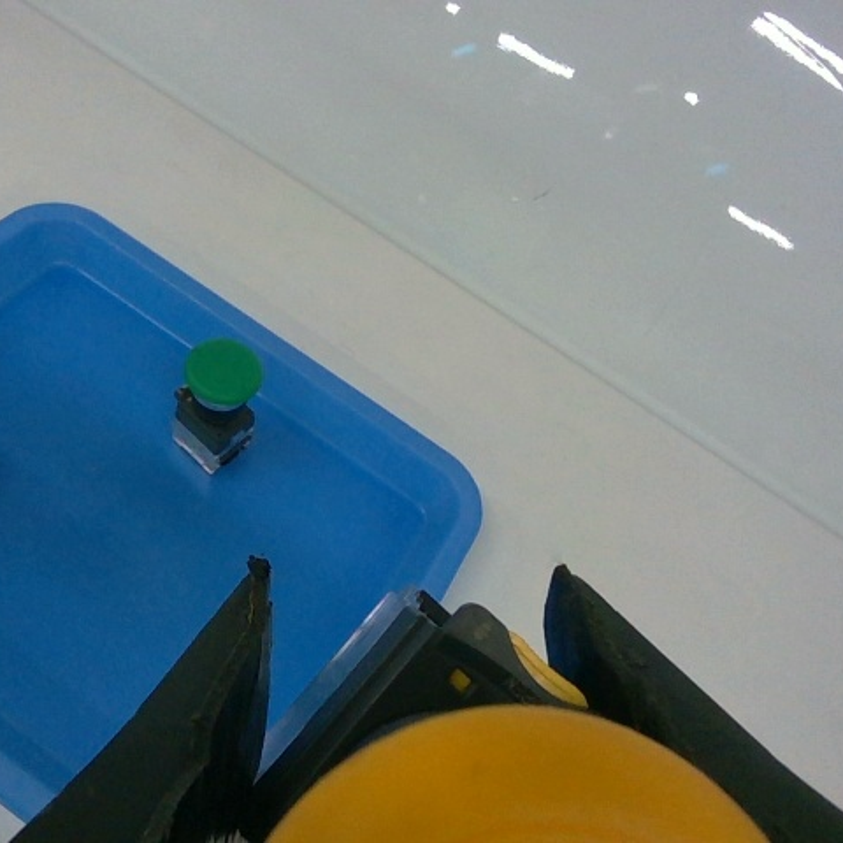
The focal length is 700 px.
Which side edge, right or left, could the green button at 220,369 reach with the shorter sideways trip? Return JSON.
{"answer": "left"}
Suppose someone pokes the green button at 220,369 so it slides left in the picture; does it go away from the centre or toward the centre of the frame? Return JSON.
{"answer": "away from the centre"}
